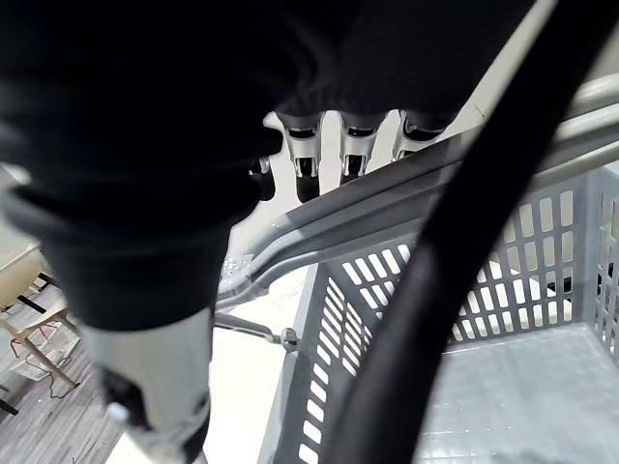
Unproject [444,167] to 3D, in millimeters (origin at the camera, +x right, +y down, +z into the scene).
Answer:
(42, -22, 86)

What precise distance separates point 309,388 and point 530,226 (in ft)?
0.822

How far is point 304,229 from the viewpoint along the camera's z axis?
0.370 feet

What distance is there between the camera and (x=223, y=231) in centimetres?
6.4

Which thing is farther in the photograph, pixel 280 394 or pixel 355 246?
pixel 280 394

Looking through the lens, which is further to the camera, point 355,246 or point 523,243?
point 523,243

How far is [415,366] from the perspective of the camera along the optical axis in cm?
6.3

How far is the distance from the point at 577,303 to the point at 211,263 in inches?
15.64

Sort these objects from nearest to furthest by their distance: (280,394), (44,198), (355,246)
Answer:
(44,198) < (355,246) < (280,394)

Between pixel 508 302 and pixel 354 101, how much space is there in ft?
1.127

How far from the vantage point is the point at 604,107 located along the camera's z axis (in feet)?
0.285

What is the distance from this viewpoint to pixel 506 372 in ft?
1.073

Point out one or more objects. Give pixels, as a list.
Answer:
- handles (320, 232)

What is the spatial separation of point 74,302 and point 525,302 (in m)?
0.393

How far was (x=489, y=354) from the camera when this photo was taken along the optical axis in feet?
1.148

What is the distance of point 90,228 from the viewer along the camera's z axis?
5.2 centimetres

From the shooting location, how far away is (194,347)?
7.4cm

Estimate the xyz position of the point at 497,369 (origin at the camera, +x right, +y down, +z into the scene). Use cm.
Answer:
(22.3, 14.5, 33.4)
